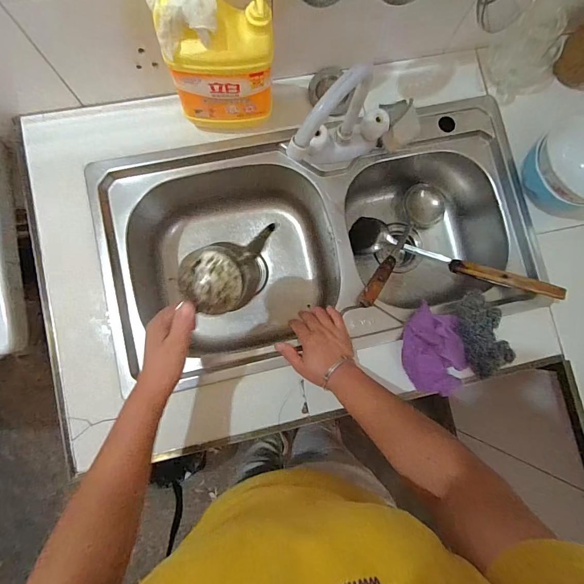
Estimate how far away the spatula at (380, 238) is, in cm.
69.5
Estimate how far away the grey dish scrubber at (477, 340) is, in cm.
60.6
